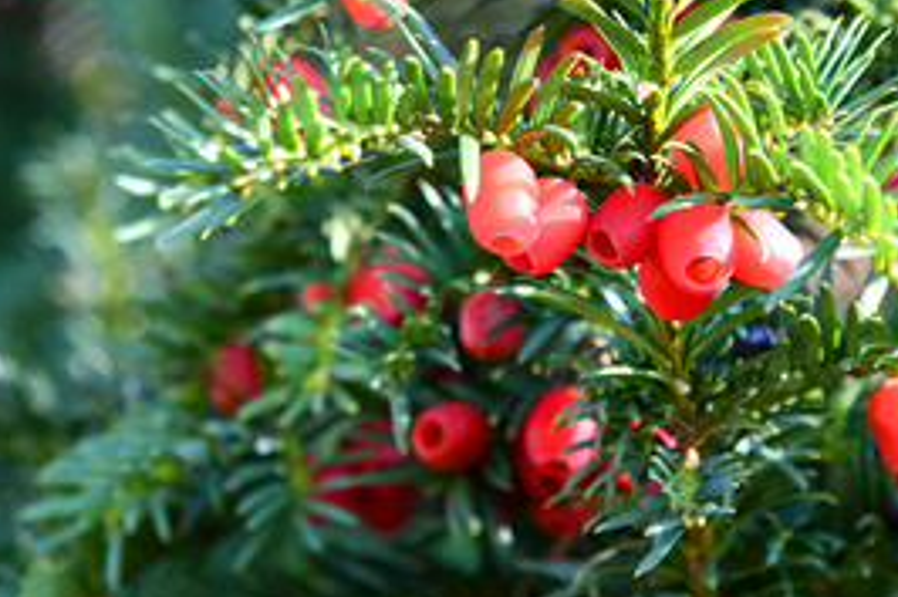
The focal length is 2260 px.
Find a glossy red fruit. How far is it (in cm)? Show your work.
Pixel: (555, 443)
Edge pixels: (535, 494), (572, 386)
Apparent size = √((572 - 535)² + (494 - 386)²) = 114 px
Real size ≈ 1.2 cm
Depth = focal length · real size / apparent size = 2260 · 1.2 / 114 = 23.8 cm
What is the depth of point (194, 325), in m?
0.277
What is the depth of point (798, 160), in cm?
19.7
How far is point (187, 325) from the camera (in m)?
0.276
